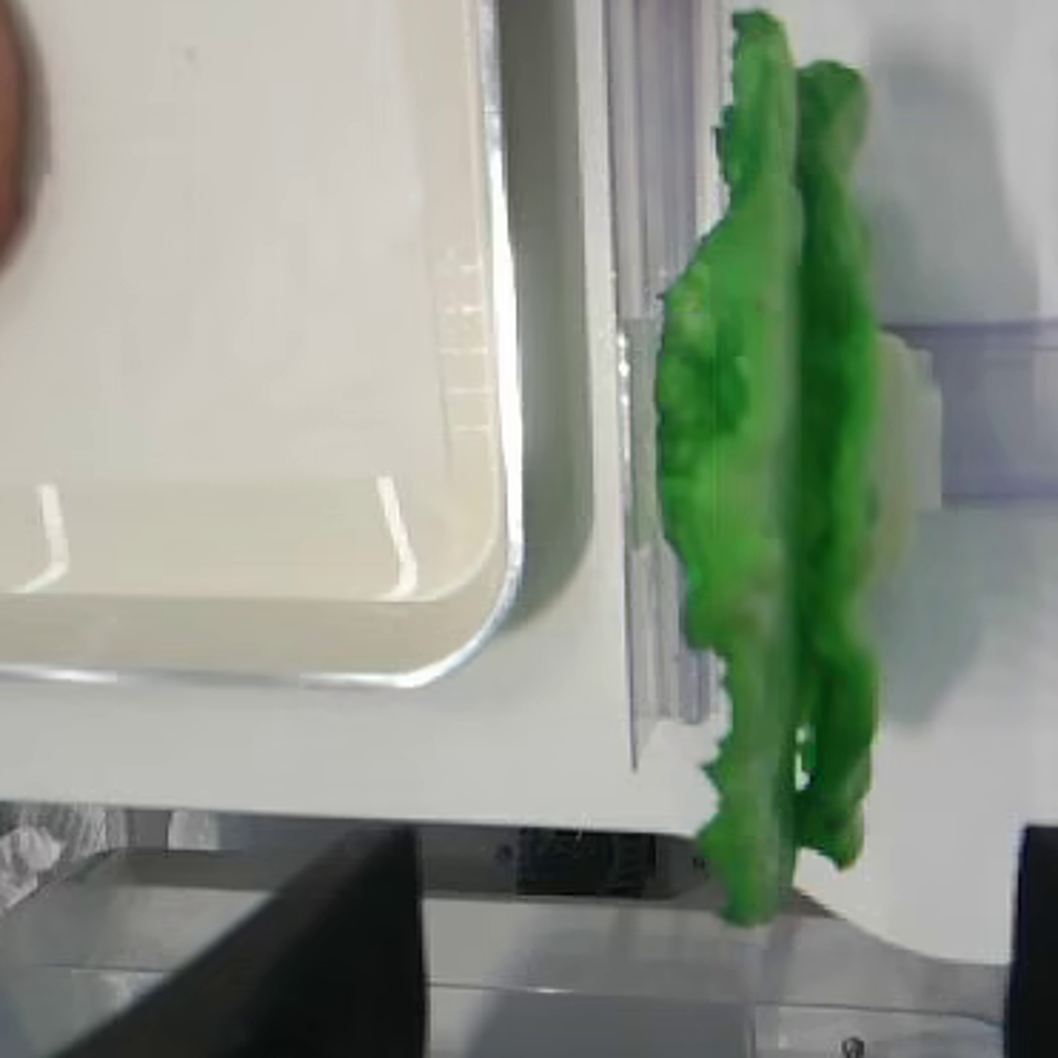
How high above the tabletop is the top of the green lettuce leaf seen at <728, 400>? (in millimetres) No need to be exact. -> 127mm
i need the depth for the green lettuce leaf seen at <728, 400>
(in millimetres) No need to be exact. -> 145mm
